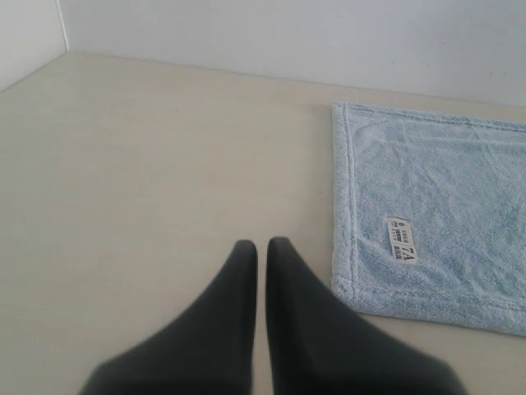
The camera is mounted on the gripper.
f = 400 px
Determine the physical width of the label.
0.022 m
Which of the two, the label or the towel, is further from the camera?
the towel
